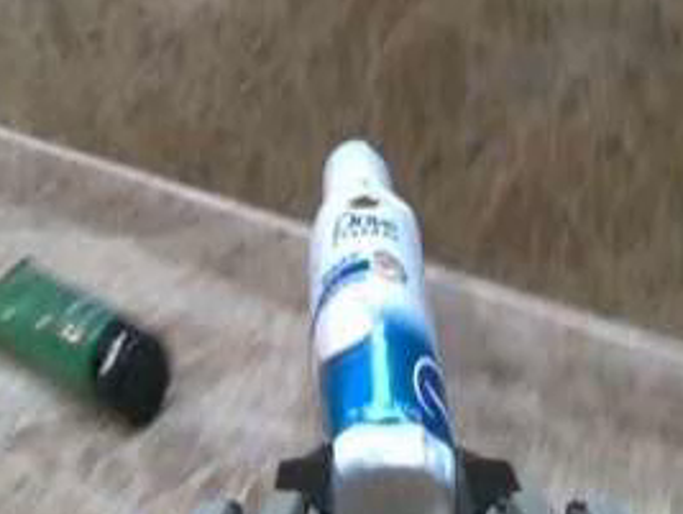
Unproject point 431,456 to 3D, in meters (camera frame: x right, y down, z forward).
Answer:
(0.021, 0.035, 0.197)

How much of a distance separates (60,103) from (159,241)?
113 mm

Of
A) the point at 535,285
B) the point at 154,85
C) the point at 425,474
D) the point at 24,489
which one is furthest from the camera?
the point at 154,85

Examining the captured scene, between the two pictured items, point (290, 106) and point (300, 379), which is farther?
point (290, 106)

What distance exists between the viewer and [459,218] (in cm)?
33.7

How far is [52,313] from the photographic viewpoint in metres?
0.308

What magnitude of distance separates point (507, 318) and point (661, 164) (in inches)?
2.85

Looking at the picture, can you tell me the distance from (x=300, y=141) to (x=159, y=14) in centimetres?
8.9

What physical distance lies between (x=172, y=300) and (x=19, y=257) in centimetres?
8.4

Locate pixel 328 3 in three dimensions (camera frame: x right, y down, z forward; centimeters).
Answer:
(-0.6, -7.9, 34.6)

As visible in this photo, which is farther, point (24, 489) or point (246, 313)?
point (246, 313)

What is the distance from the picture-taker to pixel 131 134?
0.427 metres

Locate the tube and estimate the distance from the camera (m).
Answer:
(374, 320), 0.233 m

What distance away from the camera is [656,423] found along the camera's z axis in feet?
0.913

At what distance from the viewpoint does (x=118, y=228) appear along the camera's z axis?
39.3 cm

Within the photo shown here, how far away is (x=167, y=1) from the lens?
0.392 m

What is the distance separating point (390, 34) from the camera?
334 millimetres

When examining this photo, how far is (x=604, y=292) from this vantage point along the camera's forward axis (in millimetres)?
310
